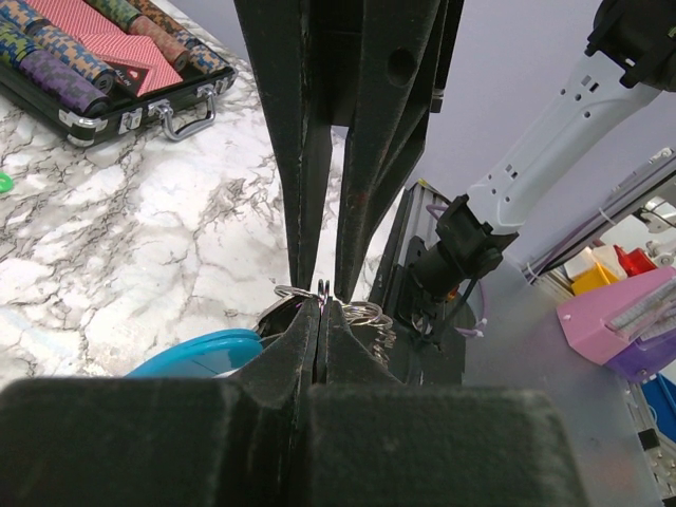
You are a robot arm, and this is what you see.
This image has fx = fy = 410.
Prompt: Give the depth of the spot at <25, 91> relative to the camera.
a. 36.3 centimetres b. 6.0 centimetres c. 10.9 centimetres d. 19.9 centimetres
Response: a

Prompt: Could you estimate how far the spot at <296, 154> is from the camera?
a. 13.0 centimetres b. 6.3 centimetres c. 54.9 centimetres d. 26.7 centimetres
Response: a

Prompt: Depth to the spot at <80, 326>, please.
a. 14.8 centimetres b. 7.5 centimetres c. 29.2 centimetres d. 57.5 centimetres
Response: c

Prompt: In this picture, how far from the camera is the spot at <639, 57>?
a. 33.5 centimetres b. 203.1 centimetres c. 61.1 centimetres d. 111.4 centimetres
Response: a

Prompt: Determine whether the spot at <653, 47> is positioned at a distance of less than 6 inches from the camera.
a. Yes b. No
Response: b

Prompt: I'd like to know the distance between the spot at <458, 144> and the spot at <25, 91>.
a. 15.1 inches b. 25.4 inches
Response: b

